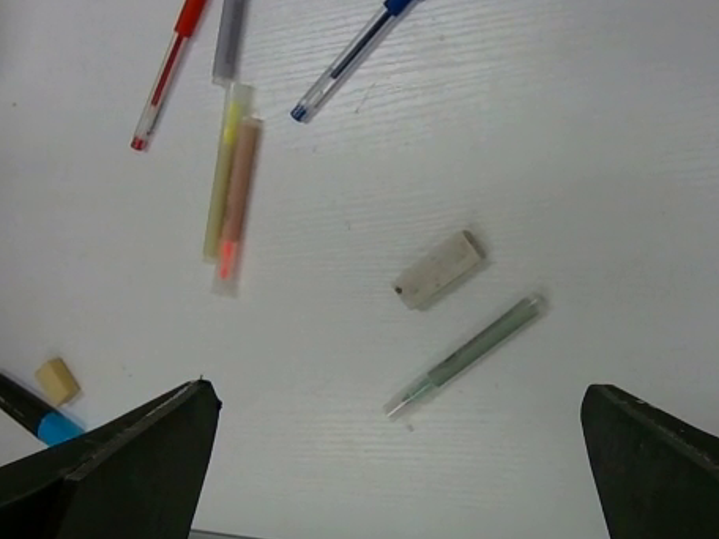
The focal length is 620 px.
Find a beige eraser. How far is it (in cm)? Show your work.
Pixel: (55, 379)
Opposite edges: (46, 364), (69, 400)
Apparent size = √((69 - 46)² + (400 - 364)²) = 43 px
Physical size ≈ 3.4 cm
Depth = focal length · physical size / apparent size = 620 · 3.4 / 43 = 49.0 cm
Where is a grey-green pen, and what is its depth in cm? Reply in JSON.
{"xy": [529, 308], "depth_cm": 34.4}
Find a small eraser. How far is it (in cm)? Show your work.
Pixel: (458, 256)
Opposite edges: (402, 300), (475, 241)
Apparent size = √((475 - 402)² + (300 - 241)²) = 94 px
Physical size ≈ 5.5 cm
Depth = focal length · physical size / apparent size = 620 · 5.5 / 94 = 36.3 cm
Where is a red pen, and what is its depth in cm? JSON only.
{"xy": [160, 92], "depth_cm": 41.0}
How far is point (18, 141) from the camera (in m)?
0.469
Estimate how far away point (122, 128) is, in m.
0.431
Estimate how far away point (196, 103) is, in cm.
40.5
